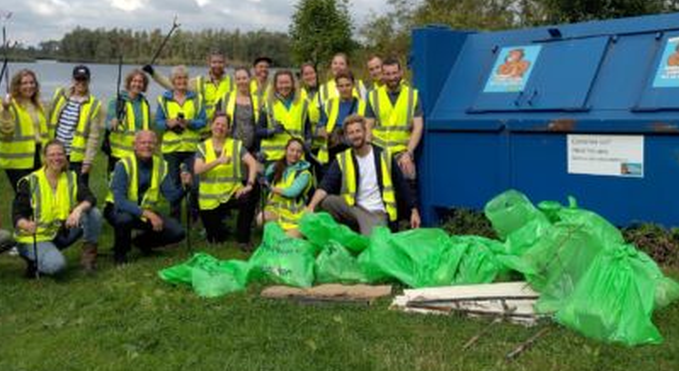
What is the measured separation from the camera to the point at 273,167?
7041mm

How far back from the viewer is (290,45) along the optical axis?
20.3 m

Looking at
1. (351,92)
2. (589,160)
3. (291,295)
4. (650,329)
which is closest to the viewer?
(650,329)

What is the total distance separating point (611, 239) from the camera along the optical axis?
471 cm

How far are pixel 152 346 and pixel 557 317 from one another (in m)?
2.10

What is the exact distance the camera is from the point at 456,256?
5105 millimetres

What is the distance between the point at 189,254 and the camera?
665cm

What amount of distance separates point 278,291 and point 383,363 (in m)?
1.40

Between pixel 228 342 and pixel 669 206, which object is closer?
pixel 228 342

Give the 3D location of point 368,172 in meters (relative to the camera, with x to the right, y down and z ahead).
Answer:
(0.23, -0.10, 6.41)

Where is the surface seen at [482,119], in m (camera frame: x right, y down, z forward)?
(1.15, -0.53, 6.49)

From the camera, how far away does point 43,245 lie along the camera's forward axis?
5930mm

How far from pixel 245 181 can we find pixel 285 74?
3.38 ft

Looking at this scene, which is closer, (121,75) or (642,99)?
(642,99)

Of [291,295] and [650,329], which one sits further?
[291,295]

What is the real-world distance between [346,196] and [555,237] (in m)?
2.23

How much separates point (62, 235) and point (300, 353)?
2.93 metres

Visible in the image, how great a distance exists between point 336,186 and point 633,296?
9.47 feet

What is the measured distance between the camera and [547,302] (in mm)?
4383

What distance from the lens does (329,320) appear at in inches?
175

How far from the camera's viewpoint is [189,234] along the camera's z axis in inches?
267

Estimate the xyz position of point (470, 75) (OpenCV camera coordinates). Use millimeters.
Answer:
(1130, -949, 6921)

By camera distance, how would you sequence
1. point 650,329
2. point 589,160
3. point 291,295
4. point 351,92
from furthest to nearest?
1. point 351,92
2. point 589,160
3. point 291,295
4. point 650,329
